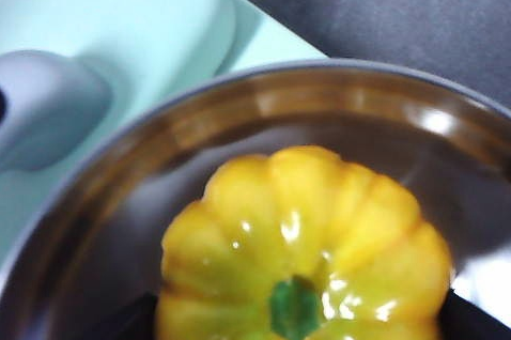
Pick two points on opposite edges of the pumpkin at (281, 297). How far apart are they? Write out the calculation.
Real size ≈ 6.0 cm
Opposite edges: (163, 287), (437, 311)
Size in the image = √((437 - 163)² + (311 - 287)²) = 275 px
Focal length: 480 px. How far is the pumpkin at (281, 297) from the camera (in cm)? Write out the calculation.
Distance = focal length × real size / size in the image = 480 × 6.0 / 275 = 10.5 cm
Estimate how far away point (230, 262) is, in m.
0.103
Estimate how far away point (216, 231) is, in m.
0.105
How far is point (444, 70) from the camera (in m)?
0.256
